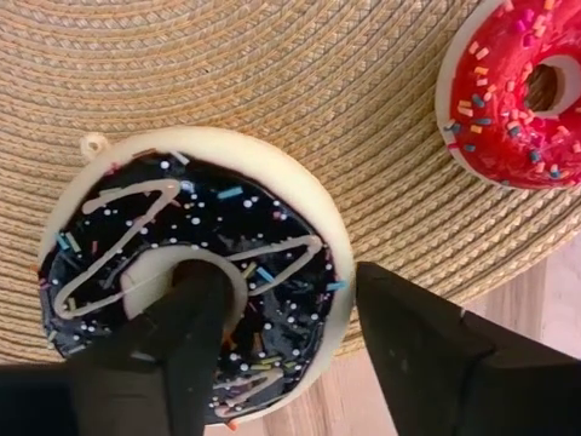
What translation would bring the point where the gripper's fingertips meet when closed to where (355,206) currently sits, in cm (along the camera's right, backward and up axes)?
(1.6, -0.7, 2.1)

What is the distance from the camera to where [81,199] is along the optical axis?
8.8cm

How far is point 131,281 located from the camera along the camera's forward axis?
9.3 cm

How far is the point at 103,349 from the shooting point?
59mm

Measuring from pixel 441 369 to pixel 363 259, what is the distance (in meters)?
0.06

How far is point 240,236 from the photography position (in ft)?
0.30

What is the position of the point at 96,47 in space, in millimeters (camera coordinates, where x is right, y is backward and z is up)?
(-51, -99, 44)

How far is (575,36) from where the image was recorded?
0.292ft

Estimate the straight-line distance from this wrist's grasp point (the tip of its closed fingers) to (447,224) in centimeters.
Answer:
4.8

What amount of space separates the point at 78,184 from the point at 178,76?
0.04 m

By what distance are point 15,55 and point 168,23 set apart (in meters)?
0.04

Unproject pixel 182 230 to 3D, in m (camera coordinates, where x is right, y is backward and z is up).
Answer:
(-0.025, -0.089, -0.003)

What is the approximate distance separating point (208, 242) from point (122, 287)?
2.5 centimetres

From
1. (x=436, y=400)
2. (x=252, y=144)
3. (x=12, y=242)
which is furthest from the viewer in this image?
(x=12, y=242)

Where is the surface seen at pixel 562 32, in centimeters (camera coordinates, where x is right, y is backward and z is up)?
(5.8, -8.8, 4.0)

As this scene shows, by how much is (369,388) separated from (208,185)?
100 mm

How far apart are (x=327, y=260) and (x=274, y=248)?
0.043 feet

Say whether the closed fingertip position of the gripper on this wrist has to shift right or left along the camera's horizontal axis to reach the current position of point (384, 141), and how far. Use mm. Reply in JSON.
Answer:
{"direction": "right", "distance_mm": 24}

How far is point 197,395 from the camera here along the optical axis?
0.251 ft

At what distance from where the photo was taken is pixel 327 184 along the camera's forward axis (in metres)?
0.12

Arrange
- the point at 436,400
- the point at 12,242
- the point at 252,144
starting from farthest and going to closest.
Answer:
the point at 12,242 > the point at 252,144 > the point at 436,400

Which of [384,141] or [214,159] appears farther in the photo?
[384,141]

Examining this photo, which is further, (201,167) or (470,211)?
(470,211)

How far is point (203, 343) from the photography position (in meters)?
0.08

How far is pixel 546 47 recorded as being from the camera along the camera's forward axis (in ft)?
0.29

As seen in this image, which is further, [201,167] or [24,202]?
[24,202]

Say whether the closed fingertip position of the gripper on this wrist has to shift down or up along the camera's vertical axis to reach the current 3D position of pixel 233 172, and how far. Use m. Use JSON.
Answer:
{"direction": "up", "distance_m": 0.028}
